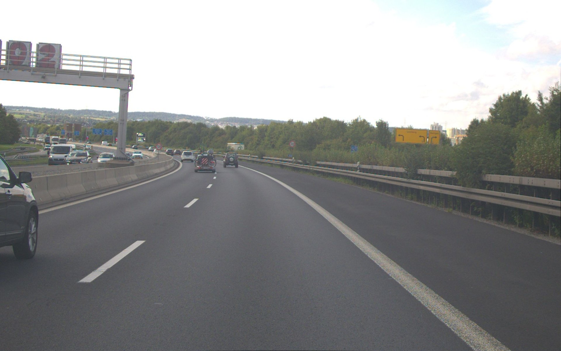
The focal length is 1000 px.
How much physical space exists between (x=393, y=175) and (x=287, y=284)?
110ft

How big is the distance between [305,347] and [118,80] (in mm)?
57100

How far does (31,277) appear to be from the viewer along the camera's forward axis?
12.6 m

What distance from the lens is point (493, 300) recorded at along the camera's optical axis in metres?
10.8

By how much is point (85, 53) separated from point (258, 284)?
53.6m

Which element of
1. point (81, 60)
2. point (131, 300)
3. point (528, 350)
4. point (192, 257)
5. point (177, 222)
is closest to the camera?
point (528, 350)

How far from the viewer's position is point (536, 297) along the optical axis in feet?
36.9

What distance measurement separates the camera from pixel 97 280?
12.3 m

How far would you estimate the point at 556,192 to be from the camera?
22.7m

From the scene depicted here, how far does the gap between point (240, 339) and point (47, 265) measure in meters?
6.24

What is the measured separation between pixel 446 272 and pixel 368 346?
553cm

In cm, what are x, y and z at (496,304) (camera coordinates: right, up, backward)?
(228, -138, -1047)

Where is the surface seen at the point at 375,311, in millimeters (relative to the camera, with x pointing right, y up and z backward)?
(979, -1402, -10113)

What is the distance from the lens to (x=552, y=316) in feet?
32.5

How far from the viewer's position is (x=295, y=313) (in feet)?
32.3

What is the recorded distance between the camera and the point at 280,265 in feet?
46.9

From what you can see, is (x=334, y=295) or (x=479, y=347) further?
(x=334, y=295)

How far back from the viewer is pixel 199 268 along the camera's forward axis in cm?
1374

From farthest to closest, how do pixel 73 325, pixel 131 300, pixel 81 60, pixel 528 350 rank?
pixel 81 60
pixel 131 300
pixel 73 325
pixel 528 350

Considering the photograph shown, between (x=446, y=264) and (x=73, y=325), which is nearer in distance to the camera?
(x=73, y=325)

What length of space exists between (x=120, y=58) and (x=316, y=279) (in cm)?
5363

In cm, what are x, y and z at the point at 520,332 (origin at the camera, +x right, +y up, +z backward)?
(215, -141, -890)

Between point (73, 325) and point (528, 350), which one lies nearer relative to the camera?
point (528, 350)
